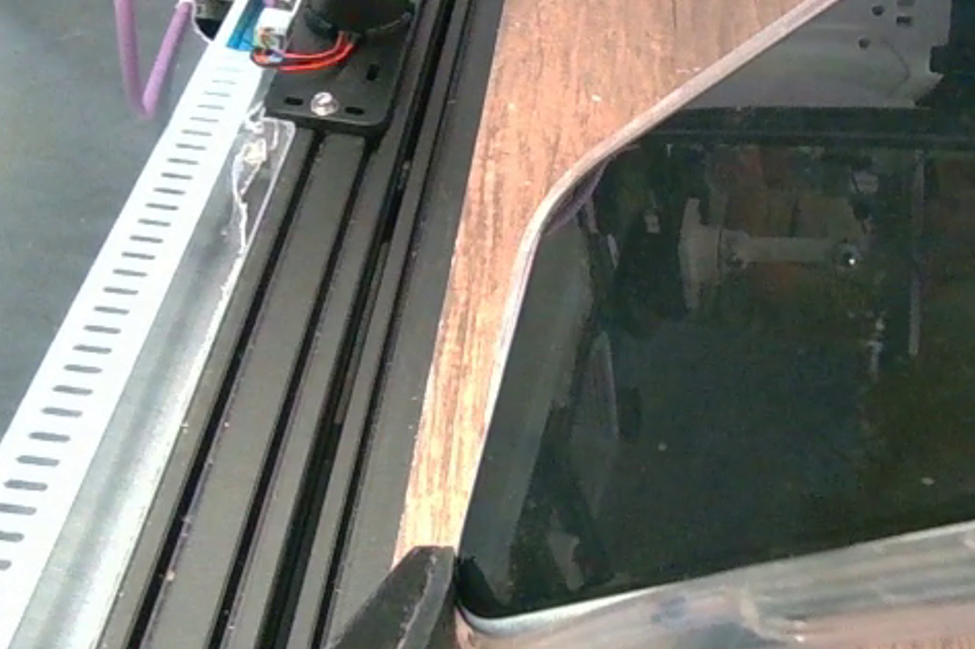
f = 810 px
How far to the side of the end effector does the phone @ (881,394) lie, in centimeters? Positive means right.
+2.3
